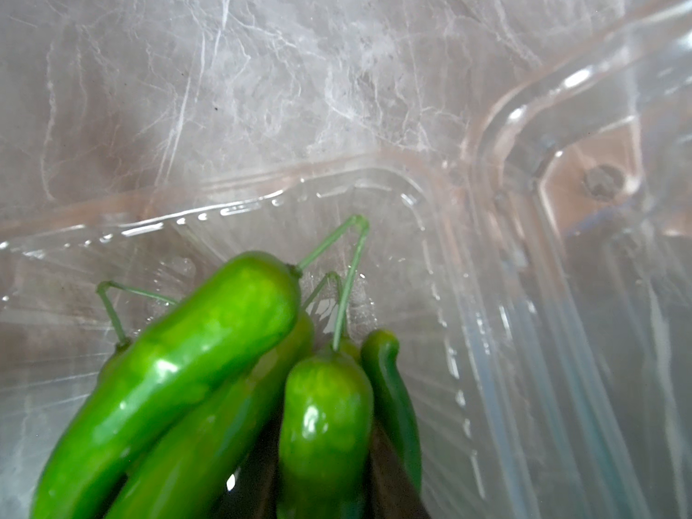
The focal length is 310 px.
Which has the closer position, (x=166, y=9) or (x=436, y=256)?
(x=436, y=256)

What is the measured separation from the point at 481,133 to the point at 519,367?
9.4 centimetres

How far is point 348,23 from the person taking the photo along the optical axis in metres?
0.157

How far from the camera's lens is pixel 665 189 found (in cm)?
14.3

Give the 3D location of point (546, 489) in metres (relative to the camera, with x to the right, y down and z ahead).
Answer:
(0.070, 0.076, 0.117)

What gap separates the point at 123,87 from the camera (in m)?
0.146

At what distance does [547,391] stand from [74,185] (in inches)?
8.49

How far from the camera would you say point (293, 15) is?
0.157m

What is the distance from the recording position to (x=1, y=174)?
13.4 cm

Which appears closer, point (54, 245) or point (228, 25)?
point (54, 245)

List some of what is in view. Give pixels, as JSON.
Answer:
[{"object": "small green peppers", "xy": [200, 377]}]

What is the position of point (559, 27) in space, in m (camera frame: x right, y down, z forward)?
(0.104, -0.106, 0.159)

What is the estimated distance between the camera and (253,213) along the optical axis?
13.4 centimetres

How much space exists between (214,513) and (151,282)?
9.2cm

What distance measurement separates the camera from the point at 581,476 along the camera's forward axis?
0.118 meters

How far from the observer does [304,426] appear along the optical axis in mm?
68

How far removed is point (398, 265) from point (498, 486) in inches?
3.20

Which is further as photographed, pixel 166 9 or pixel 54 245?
pixel 166 9
